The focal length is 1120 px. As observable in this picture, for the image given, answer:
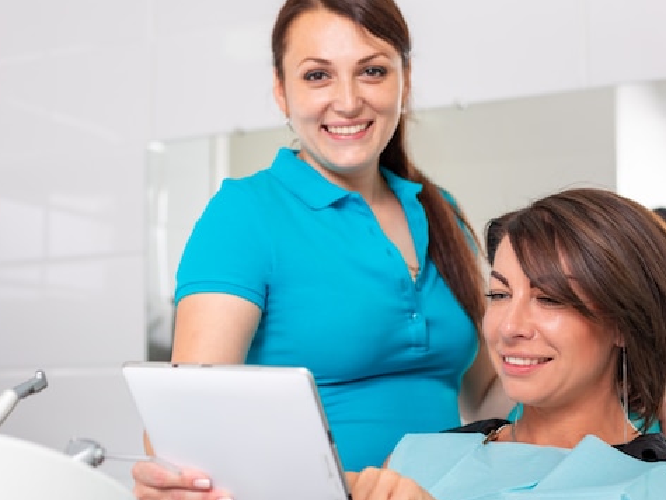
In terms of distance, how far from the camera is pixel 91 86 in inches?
98.7

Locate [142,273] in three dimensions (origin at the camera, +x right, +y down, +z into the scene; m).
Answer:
(-0.41, 0.05, 2.40)

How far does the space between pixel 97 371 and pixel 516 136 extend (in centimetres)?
105

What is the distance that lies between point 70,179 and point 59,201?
58mm

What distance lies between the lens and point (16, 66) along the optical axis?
2624 mm

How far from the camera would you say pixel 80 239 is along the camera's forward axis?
2.48 meters

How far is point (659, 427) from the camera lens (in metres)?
1.56

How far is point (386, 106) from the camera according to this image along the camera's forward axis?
1.60 metres

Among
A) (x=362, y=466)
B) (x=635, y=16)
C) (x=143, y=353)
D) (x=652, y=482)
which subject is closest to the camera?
(x=652, y=482)

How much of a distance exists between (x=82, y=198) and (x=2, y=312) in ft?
1.11

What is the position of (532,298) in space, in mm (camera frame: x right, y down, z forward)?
(243, 59, 1372)

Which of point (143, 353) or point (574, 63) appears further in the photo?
point (143, 353)

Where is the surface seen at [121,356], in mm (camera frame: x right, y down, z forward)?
(-453, 227, 2405)

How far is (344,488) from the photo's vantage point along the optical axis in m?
1.01

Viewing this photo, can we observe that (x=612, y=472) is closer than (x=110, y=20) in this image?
Yes

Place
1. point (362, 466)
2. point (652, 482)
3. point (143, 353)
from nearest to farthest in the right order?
point (652, 482), point (362, 466), point (143, 353)

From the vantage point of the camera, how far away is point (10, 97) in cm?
262

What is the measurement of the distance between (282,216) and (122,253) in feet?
3.09

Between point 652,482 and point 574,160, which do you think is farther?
point 574,160

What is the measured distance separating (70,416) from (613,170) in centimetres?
127

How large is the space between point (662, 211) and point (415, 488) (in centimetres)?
98

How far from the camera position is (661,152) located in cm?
189

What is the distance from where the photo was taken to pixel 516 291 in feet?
4.52
